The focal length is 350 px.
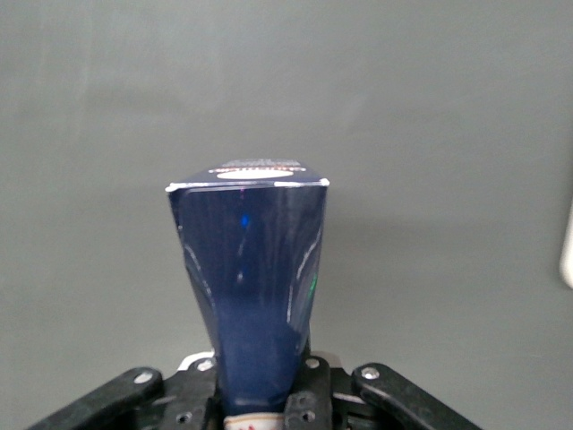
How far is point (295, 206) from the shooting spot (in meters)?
0.088

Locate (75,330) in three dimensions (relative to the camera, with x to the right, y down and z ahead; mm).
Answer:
(-230, 119, 372)

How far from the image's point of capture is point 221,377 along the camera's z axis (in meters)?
0.104

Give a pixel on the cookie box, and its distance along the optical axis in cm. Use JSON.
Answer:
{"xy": [255, 279], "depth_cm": 9.4}

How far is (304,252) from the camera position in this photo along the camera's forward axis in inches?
3.71

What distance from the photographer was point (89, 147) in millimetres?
324

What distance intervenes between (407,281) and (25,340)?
0.420 meters

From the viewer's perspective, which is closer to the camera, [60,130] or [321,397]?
[321,397]

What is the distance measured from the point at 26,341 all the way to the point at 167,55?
0.334 m

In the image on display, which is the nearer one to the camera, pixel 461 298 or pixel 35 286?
pixel 35 286

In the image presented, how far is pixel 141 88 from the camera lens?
0.315 metres

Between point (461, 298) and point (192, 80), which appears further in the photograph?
point (461, 298)

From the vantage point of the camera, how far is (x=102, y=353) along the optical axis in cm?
38.1

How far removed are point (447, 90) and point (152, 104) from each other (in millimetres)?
282

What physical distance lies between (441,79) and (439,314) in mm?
257

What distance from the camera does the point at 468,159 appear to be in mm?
357

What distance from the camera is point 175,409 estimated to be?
0.289ft

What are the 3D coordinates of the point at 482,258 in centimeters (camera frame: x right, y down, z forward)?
(21.7, 4.3, 38.7)
